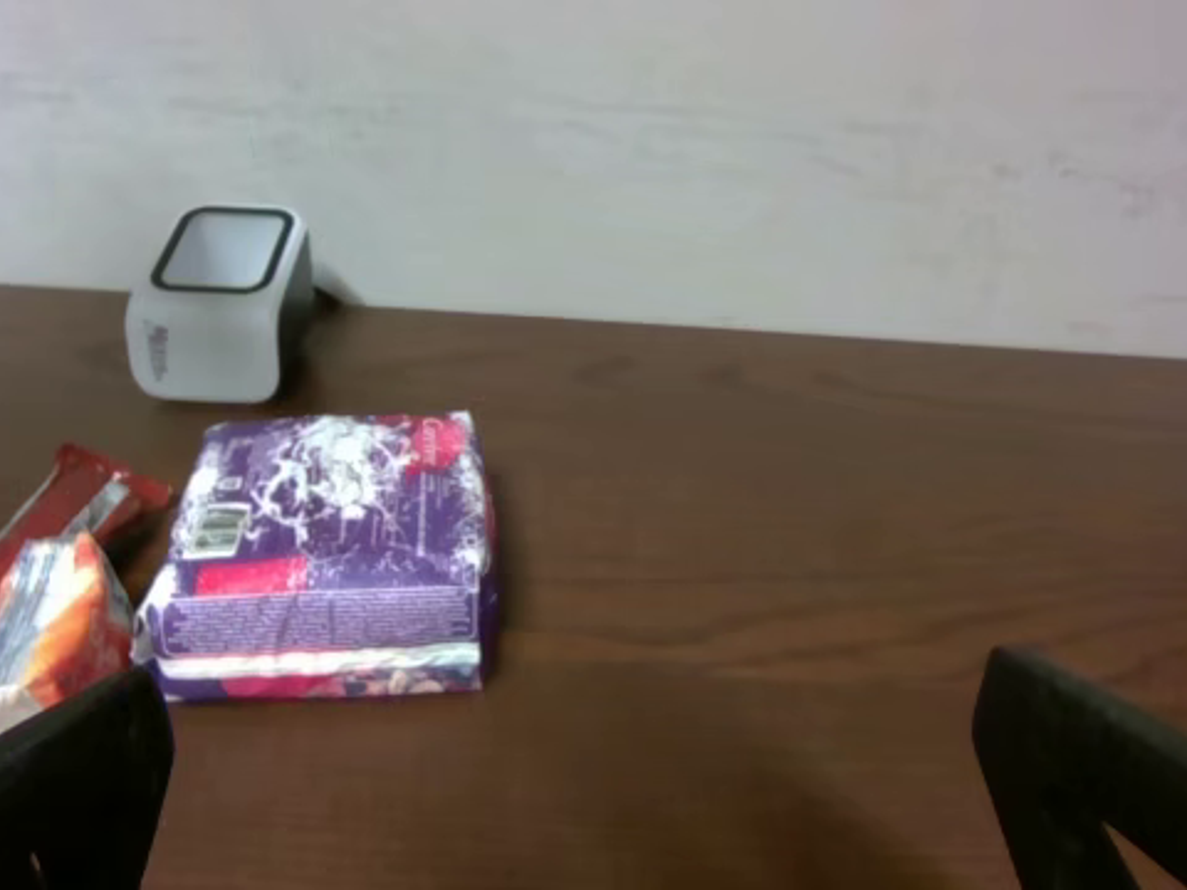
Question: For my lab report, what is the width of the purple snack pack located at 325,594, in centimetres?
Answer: About 11.1 centimetres.

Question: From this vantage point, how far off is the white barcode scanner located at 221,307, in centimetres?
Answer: About 45.2 centimetres.

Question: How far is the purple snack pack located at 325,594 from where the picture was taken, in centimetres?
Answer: About 27.0 centimetres.

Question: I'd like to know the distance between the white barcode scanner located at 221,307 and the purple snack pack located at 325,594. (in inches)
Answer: About 9.8 inches.

